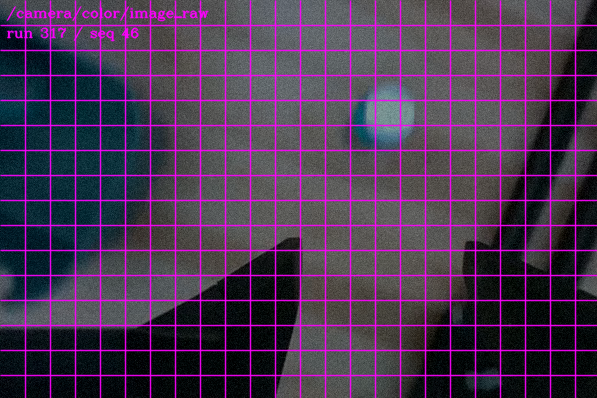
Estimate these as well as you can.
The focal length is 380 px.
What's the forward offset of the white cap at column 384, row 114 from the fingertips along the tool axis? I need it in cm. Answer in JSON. {"value_cm": 10.9}
